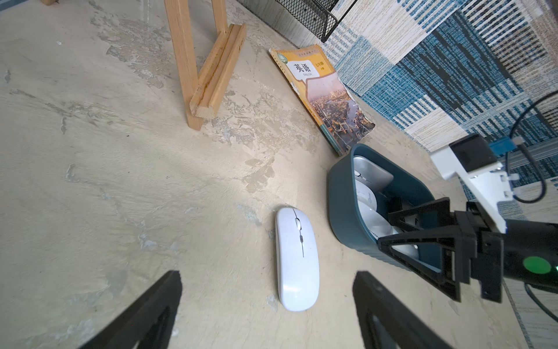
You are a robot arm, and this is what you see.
Q1. Does the TCP fall short of the mouse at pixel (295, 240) after 6 inches along its heading? True or false?
A1. False

Q2. Lateral offset direction of the mouse relative to the TCP: left or right?
A2. Right

